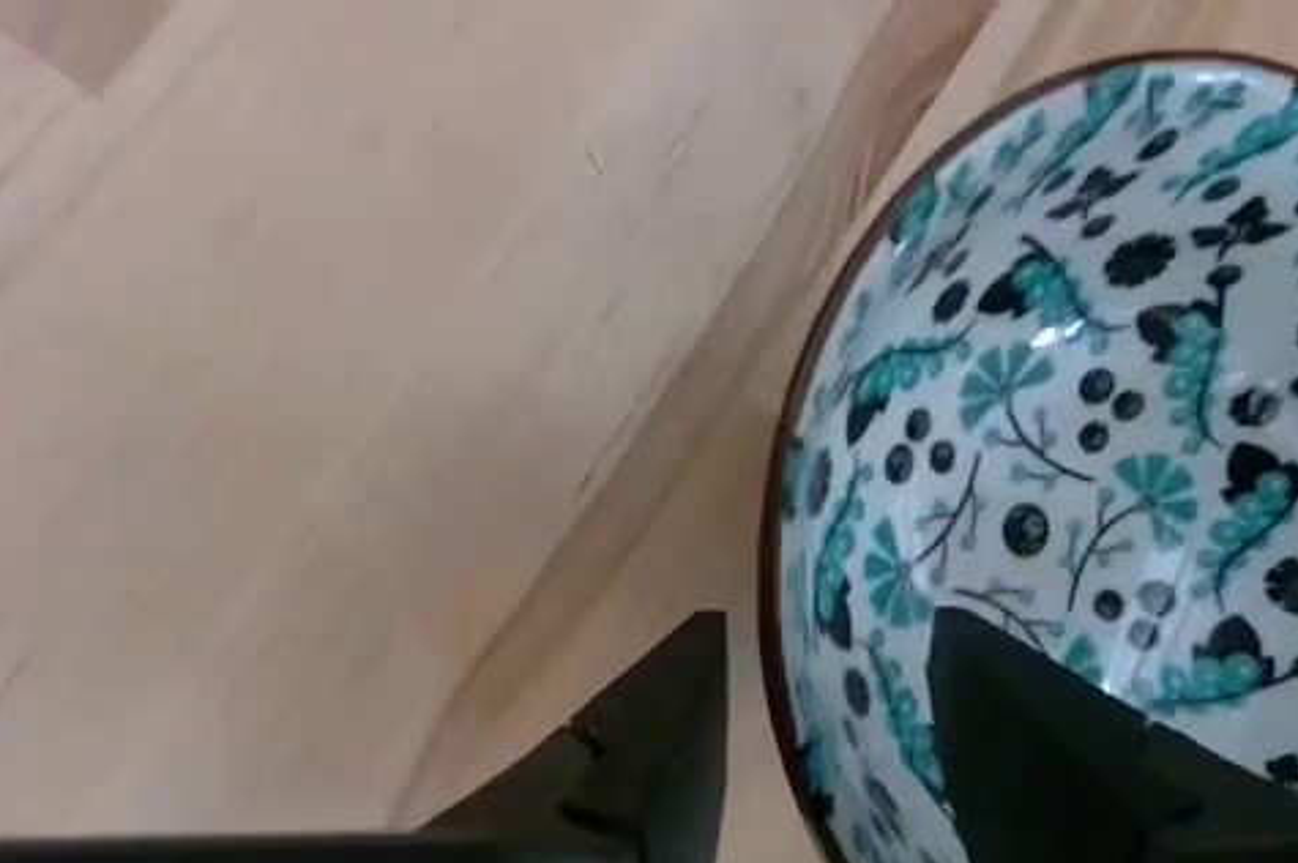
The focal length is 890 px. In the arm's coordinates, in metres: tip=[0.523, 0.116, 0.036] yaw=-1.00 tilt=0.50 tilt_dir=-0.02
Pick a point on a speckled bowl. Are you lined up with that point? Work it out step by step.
Speckled bowl: at (1179, 419)
Where the gripper would land: (802, 634)
Offset right in the picture: about 0.072 m
Offset up in the picture: about 0.033 m
Picture right, in the arm's axes = (cos(yaw), sin(yaw)) = (cos(-1.00), sin(-1.00)) = (0.540, -0.841)
Picture up, in the arm's axes = (-sin(yaw), cos(yaw)) = (0.841, 0.540)
Move = offset right * picture right + offset up * picture up = 0.072 * (0.540, -0.841) + 0.033 * (0.841, 0.540) = (0.067, -0.043) m
Target = tip + move = (0.523, 0.116) + (0.067, -0.043) = (0.590, 0.073) m
Length of the move = sqrt(0.067^2 + (-0.043)^2) = 0.080 m
Lined up (within 0.02 m)? 0.080 >= 0.02, so no
